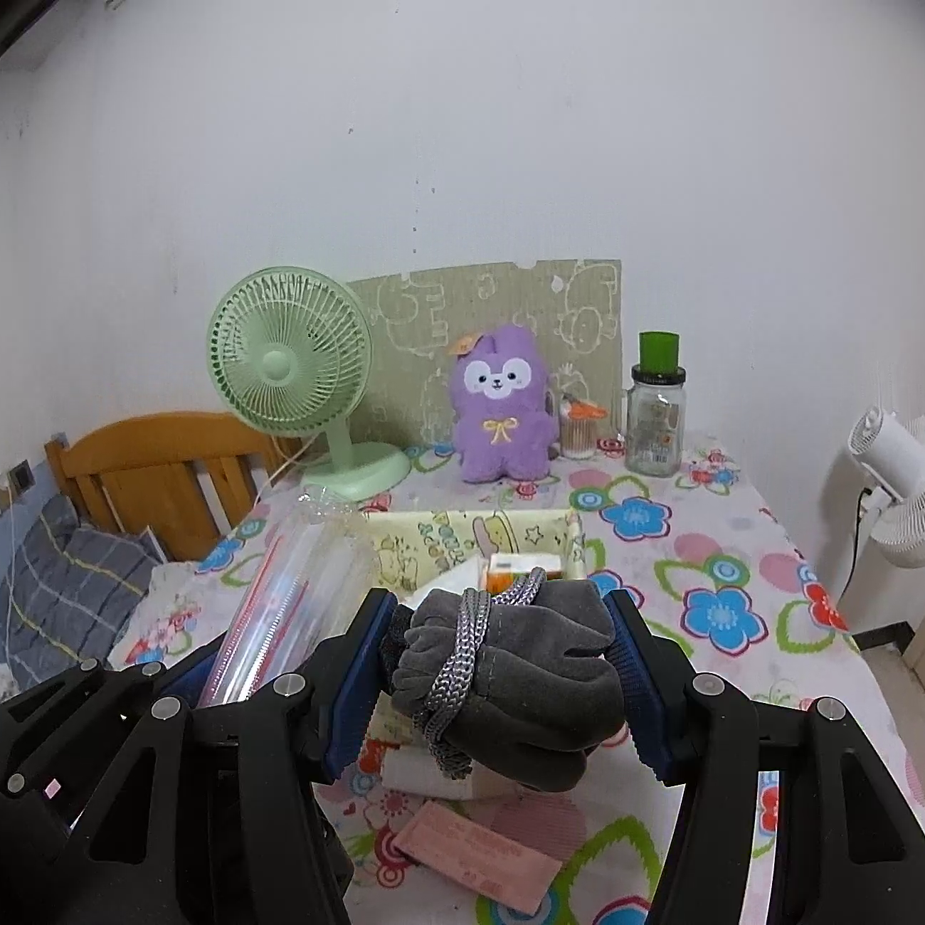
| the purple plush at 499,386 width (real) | 12.7cm |
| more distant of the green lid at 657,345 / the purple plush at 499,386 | the purple plush |
